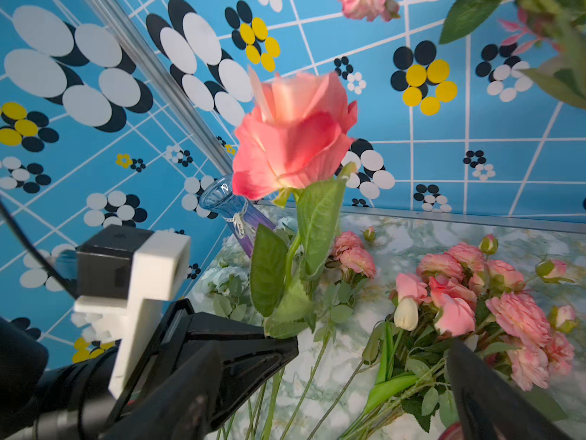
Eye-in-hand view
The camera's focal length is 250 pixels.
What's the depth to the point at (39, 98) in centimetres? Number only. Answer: 56.7
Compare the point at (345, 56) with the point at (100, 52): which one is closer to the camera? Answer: point at (345, 56)
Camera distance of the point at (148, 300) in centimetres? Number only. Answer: 14.8
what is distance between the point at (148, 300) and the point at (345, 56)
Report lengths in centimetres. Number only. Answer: 44.6
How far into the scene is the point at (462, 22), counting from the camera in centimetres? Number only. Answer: 14.2
